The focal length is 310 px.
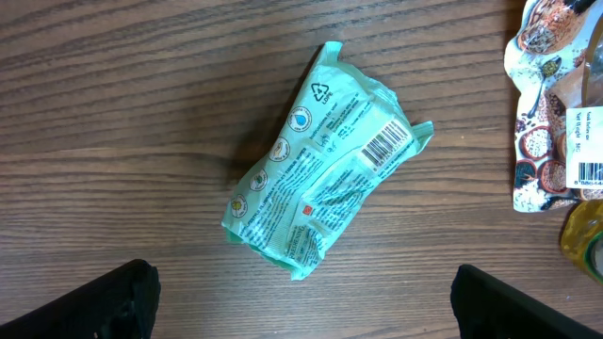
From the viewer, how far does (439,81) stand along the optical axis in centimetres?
17.7

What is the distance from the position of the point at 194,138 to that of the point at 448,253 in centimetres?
19.5

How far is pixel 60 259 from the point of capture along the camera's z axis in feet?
0.70

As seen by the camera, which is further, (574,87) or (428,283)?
(428,283)

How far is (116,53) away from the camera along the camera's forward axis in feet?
0.55

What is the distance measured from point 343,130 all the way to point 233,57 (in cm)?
7.3

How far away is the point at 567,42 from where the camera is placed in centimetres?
15.7

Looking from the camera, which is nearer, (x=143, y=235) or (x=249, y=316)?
(x=143, y=235)

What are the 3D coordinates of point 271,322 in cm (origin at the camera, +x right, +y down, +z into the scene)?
(-2.4, 12.2, 24.4)

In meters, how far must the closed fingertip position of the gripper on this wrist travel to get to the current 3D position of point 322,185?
0.08

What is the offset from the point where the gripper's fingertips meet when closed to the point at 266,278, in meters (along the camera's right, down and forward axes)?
(-0.026, 0.047, 0.132)

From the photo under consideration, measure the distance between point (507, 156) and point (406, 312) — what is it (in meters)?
0.14

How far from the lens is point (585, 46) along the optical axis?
0.15 m

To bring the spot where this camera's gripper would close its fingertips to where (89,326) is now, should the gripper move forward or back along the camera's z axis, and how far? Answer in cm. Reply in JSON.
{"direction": "back", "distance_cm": 2.6}

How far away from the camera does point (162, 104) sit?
17.7 centimetres

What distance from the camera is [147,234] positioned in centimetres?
20.9

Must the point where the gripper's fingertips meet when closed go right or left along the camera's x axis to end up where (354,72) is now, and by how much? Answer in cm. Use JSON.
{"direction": "right", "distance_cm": 2.9}

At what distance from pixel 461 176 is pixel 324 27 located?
12.8cm

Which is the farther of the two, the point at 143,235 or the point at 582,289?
the point at 582,289

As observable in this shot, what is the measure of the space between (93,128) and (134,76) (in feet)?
0.14

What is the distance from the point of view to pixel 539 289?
24.0 centimetres

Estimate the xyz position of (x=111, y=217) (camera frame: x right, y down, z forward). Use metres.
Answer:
(-0.128, 0.032, 0.204)

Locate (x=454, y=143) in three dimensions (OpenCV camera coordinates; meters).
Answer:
(0.096, -0.017, 0.192)

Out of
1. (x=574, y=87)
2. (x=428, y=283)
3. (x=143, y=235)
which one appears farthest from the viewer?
(x=428, y=283)

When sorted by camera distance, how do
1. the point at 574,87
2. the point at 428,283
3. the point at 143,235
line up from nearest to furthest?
the point at 574,87
the point at 143,235
the point at 428,283

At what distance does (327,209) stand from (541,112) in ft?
0.45

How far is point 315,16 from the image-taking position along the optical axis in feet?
0.53
